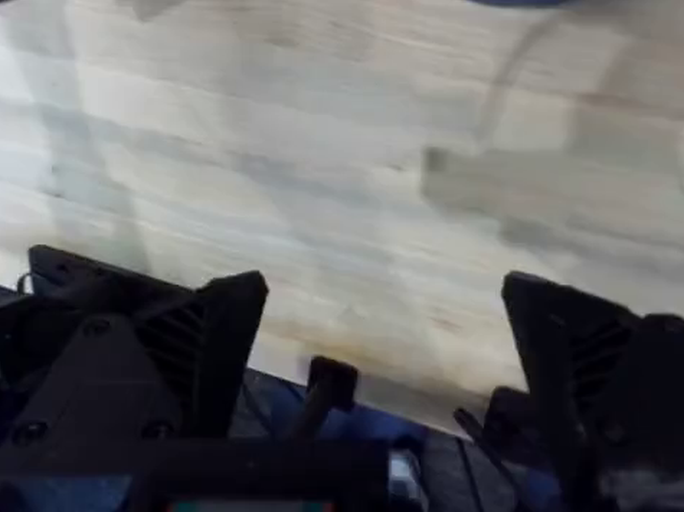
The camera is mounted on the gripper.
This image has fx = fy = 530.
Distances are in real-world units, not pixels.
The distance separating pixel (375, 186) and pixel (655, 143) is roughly 8in.
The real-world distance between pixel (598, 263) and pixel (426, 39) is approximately 8in.
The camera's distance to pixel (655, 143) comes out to 13in.
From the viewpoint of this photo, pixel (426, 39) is 15in away.
